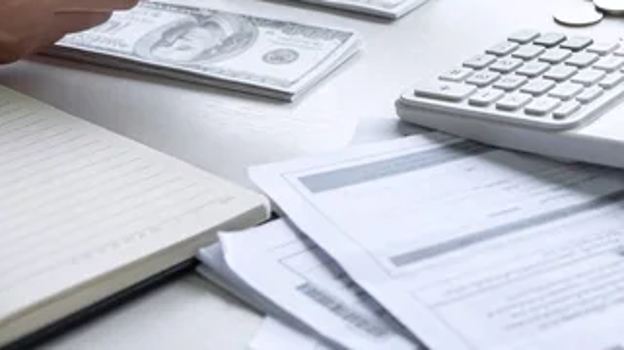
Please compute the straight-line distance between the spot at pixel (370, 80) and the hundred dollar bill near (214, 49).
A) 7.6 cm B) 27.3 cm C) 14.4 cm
A) 7.6 cm
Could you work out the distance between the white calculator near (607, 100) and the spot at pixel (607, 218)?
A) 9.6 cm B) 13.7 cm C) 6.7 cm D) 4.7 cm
C) 6.7 cm
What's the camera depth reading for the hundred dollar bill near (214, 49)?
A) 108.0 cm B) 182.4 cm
A) 108.0 cm
